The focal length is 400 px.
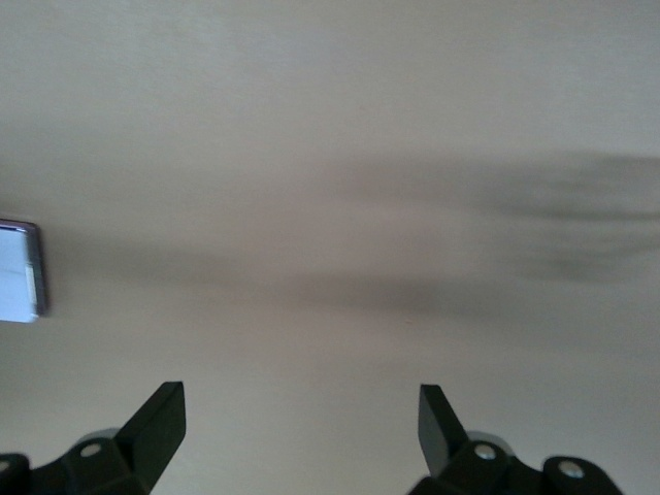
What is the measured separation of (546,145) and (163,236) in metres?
0.30

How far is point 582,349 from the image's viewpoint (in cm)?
34.9

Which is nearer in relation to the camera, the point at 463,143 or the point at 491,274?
the point at 463,143

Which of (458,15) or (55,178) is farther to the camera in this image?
(55,178)

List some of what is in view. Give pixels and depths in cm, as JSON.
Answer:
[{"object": "phone", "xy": [19, 270], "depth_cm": 31.6}]

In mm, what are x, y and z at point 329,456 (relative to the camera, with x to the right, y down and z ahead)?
(-3, 208, 399)

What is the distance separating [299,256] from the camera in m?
0.33

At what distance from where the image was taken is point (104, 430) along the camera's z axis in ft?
1.30

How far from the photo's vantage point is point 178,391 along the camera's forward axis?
0.14 meters

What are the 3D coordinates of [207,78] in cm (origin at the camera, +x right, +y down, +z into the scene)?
(-8.8, -12.0, 28.1)

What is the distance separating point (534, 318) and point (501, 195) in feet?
0.38

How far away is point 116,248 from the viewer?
1.072 ft

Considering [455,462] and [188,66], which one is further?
[188,66]

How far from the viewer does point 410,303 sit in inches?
13.26

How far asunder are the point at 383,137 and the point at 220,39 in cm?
13.1

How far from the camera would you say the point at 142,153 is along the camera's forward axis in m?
0.30

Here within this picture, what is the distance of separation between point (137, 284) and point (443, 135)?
27.5cm

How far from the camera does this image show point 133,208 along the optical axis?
315 millimetres
